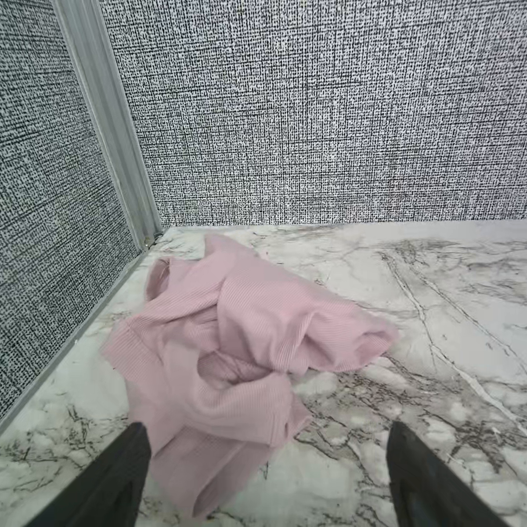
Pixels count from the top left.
Along the approach direction, how far is the dusty-rose garment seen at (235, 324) past the fingertips? Report lengths in cm.
11.9 cm

can u tell if the dusty-rose garment is left or right of gripper
Left

